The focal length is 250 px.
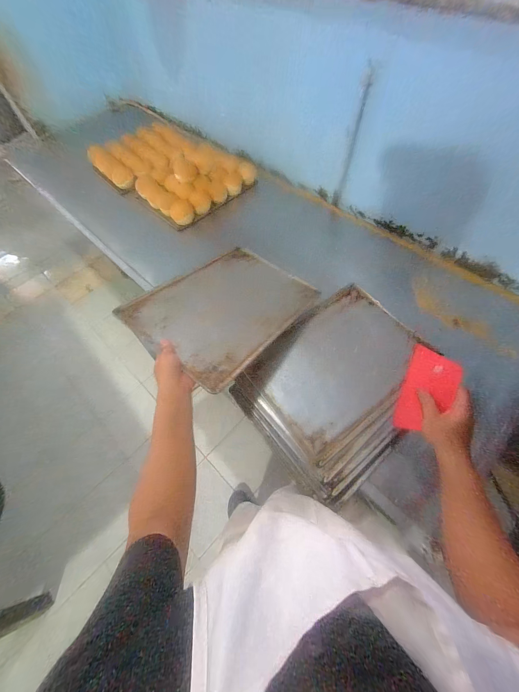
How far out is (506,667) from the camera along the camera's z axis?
182 millimetres

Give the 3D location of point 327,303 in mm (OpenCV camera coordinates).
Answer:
(209, -128, 778)

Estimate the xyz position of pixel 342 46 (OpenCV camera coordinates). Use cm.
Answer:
(25.0, -89.9, 76.4)

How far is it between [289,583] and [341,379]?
50.7 cm

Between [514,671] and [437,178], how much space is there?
43.06 inches

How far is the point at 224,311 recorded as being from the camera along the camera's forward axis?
66.4 centimetres

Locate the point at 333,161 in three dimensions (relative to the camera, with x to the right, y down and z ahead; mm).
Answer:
(287, -719, 993)

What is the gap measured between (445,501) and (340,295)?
56.1 centimetres

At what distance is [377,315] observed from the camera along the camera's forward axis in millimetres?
749

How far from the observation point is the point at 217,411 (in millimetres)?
1469

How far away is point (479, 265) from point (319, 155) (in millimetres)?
724

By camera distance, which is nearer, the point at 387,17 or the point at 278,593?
the point at 278,593

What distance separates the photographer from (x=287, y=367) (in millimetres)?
683

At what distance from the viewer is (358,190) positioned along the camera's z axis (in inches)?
38.95

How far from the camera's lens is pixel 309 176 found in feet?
3.597

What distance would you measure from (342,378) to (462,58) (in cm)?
85.2

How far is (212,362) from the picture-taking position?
546mm

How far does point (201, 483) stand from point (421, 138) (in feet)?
5.495

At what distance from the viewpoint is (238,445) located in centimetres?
136.8

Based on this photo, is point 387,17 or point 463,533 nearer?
point 463,533

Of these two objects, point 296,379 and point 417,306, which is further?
point 417,306

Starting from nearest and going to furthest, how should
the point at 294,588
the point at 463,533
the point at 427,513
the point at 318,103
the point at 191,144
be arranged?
the point at 294,588, the point at 463,533, the point at 427,513, the point at 318,103, the point at 191,144

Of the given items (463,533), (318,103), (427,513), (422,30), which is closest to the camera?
(463,533)
